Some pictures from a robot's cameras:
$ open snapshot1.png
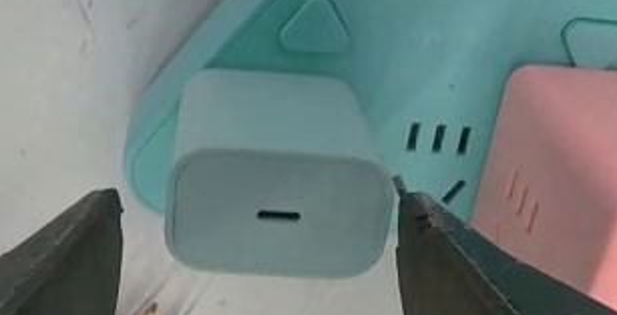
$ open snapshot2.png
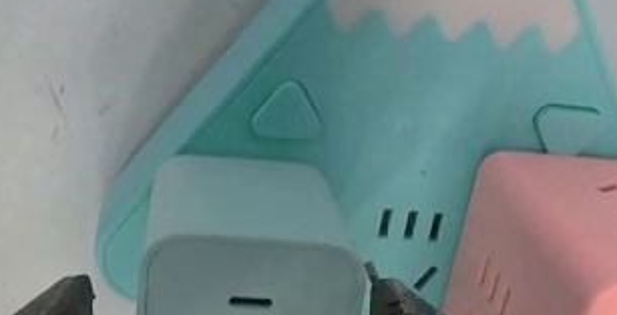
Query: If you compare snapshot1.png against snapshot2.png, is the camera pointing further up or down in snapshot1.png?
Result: Down
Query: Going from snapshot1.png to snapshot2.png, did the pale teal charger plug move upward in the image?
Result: No
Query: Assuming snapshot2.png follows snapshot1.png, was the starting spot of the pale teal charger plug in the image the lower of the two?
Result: No
